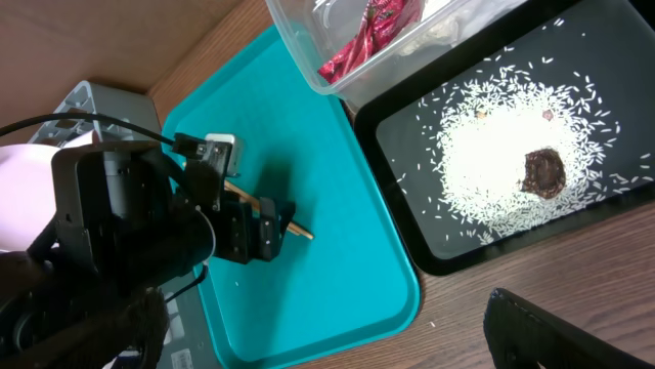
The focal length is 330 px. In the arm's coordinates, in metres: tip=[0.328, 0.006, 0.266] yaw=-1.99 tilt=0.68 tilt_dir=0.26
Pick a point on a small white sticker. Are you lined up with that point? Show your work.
Small white sticker: at (185, 354)
Going straight down, the gripper lands at: (448, 238)
Gap right in the image ≈ -0.310 m
Gap up in the image ≈ -0.156 m
Image right, in the arm's axes = (cos(yaw), sin(yaw)) = (cos(-1.99), sin(-1.99)) = (-0.407, -0.913)
Image up, in the arm's axes = (-sin(yaw), cos(yaw)) = (0.913, -0.407)
Move = gap right × image right + gap up × image up = -0.310 × (-0.407, -0.913) + (-0.156) × (0.913, -0.407) = (-0.016, 0.347) m
Target = tip + move = (0.328, 0.006) + (-0.016, 0.347) = (0.312, 0.353) m
Distance to move = √((-0.016)² + 0.347²) = 0.347 m
Lined up (within 0.02 m)? 0.347 ≥ 0.02, so no
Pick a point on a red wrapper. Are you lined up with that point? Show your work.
Red wrapper: at (349, 57)
Going straight down, the gripper lands at: (448, 238)
Gap right in the image ≈ -0.078 m
Gap up in the image ≈ 0.175 m
Image right, in the arm's axes = (cos(yaw), sin(yaw)) = (cos(-1.99), sin(-1.99)) = (-0.407, -0.913)
Image up, in the arm's axes = (-sin(yaw), cos(yaw)) = (0.913, -0.407)
Move = gap right × image right + gap up × image up = -0.078 × (-0.407, -0.913) + 0.175 × (0.913, -0.407) = (0.192, 0.000) m
Target = tip + move = (0.328, 0.006) + (0.192, 0.000) = (0.520, 0.006) m
Distance to move = √(0.192² + 0.000²) = 0.192 m
Lined up (within 0.02 m)? 0.192 ≥ 0.02, so no
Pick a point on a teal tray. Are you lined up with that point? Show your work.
Teal tray: at (301, 306)
Going straight down, the gripper lands at: (448, 238)
Gap right in the image ≈ -0.174 m
Gap up in the image ≈ -0.092 m
Image right, in the arm's axes = (cos(yaw), sin(yaw)) = (cos(-1.99), sin(-1.99)) = (-0.407, -0.913)
Image up, in the arm's axes = (-sin(yaw), cos(yaw)) = (0.913, -0.407)
Move = gap right × image right + gap up × image up = -0.174 × (-0.407, -0.913) + (-0.092) × (0.913, -0.407) = (-0.013, 0.196) m
Target = tip + move = (0.328, 0.006) + (-0.013, 0.196) = (0.315, 0.202) m
Distance to move = √((-0.013)² + 0.196²) = 0.196 m
Lined up (within 0.02 m)? 0.196 ≥ 0.02, so no
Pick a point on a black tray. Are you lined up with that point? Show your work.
Black tray: at (455, 60)
Going straight down, the gripper lands at: (448, 238)
Gap right in the image ≈ 0.014 m
Gap up in the image ≈ 0.175 m
Image right, in the arm's axes = (cos(yaw), sin(yaw)) = (cos(-1.99), sin(-1.99)) = (-0.407, -0.913)
Image up, in the arm's axes = (-sin(yaw), cos(yaw)) = (0.913, -0.407)
Move = gap right × image right + gap up × image up = 0.014 × (-0.407, -0.913) + 0.175 × (0.913, -0.407) = (0.154, -0.084) m
Target = tip + move = (0.328, 0.006) + (0.154, -0.084) = (0.482, -0.078) m
Distance to move = √(0.154² + (-0.084)²) = 0.175 m
Lined up (within 0.02 m)? 0.175 ≥ 0.02, so no
